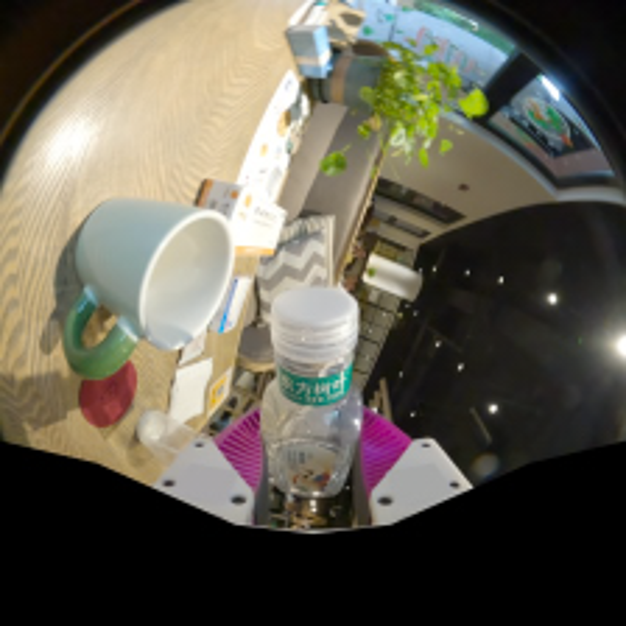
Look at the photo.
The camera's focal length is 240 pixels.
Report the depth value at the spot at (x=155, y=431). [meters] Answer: 0.228 meters
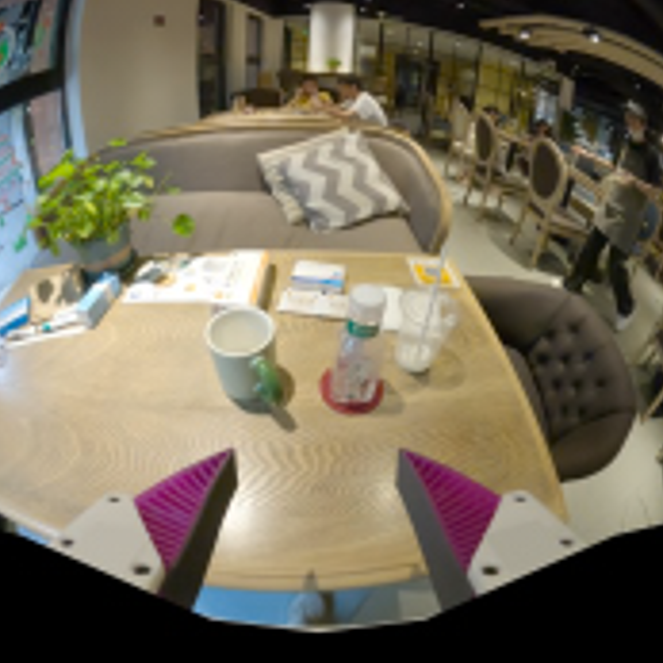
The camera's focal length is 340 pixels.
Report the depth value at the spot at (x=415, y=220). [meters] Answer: 1.258 meters
